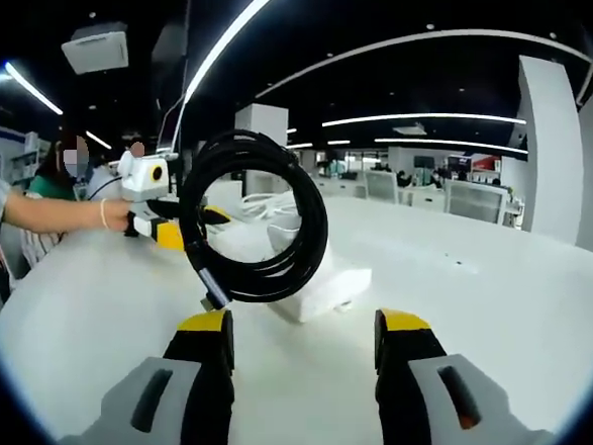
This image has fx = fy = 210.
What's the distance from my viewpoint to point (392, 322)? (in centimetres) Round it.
9 centimetres
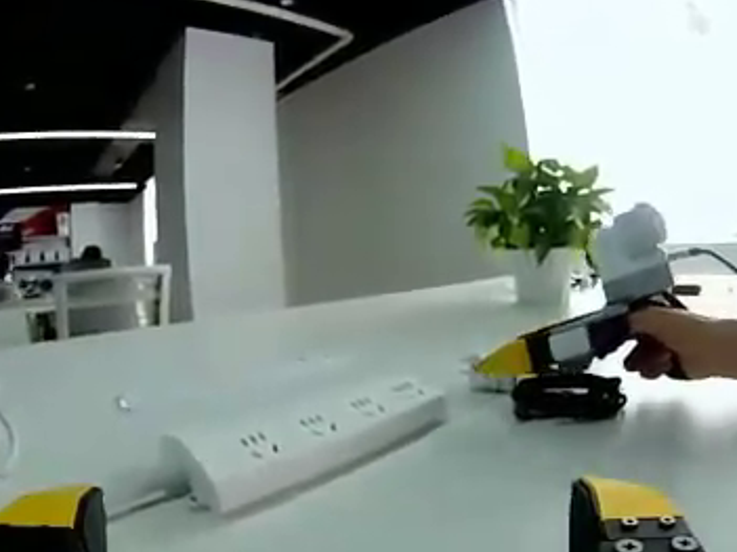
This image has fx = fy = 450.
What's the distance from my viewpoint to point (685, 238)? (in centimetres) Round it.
175 centimetres
